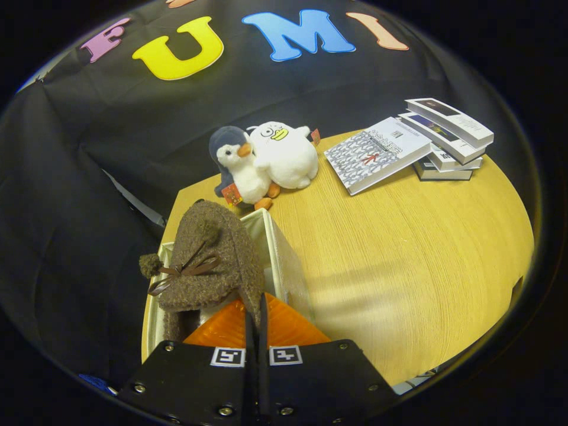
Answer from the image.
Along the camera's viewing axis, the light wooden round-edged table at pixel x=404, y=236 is thirty-two centimetres out.
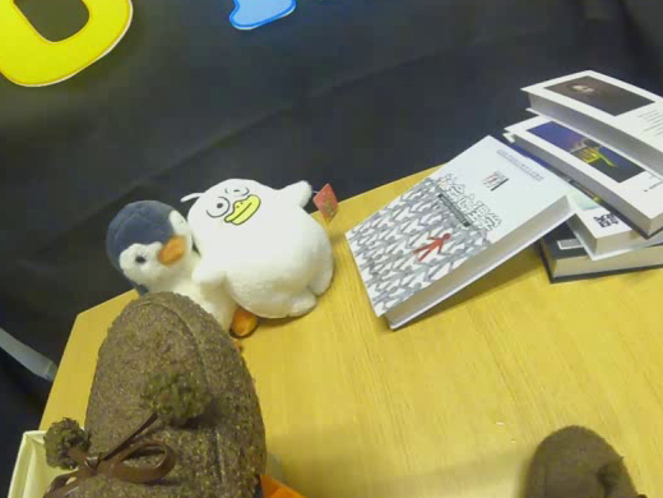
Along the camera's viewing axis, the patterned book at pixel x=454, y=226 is forty-four centimetres out.
